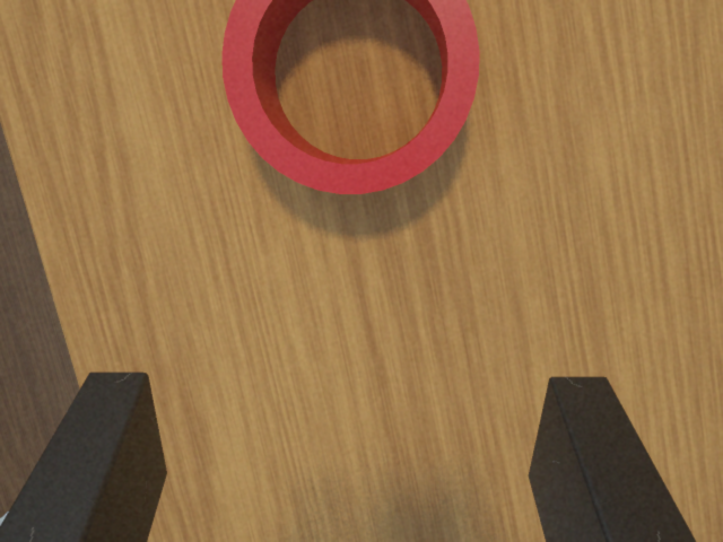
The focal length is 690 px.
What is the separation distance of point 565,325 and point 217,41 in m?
0.210

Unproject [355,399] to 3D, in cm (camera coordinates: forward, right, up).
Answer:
(34.5, -0.3, -6.4)

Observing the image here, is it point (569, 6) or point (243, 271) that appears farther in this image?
point (243, 271)

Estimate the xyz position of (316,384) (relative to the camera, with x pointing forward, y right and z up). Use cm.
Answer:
(34.5, -2.2, -5.7)

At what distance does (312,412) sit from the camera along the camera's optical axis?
348 millimetres

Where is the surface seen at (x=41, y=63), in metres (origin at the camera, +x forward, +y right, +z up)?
(0.323, -0.149, 0.097)

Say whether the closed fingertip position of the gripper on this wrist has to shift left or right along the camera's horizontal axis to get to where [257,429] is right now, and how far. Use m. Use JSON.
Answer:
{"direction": "left", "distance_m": 0.051}

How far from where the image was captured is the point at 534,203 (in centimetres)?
32.1

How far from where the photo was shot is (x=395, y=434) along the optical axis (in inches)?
13.69

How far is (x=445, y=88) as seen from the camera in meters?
0.267

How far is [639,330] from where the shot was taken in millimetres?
329

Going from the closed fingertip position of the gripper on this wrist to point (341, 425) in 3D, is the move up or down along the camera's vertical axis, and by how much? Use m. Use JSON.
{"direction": "down", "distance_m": 0.053}

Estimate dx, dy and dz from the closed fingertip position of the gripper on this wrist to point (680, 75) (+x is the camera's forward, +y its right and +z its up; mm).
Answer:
(199, 143, 111)

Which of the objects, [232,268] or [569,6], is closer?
[569,6]

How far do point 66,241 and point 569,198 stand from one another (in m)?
0.242

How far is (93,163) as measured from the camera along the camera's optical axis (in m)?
0.331

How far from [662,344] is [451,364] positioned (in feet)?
0.329

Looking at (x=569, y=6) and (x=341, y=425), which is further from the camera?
(x=341, y=425)

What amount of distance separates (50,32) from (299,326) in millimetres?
179

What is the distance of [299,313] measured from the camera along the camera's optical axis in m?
0.338

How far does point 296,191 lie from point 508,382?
5.44 inches

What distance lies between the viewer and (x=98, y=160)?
0.330 metres

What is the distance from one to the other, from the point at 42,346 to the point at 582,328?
79.5 centimetres

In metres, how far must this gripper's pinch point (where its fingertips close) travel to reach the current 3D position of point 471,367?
0.239

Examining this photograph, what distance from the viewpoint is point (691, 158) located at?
0.312 metres
